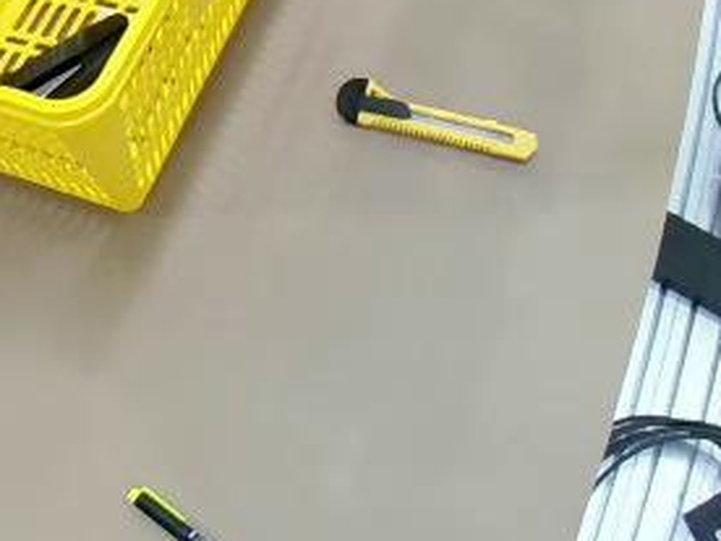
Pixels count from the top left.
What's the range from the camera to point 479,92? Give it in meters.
About 0.687 m.
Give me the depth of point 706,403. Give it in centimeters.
Looks like 75.0 cm.
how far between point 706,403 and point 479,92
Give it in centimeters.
I'd say 31.7 cm.
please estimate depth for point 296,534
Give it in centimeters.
The depth is 56.0 cm.
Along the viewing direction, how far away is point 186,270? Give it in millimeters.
Estimated at 629 mm.
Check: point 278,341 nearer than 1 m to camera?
Yes
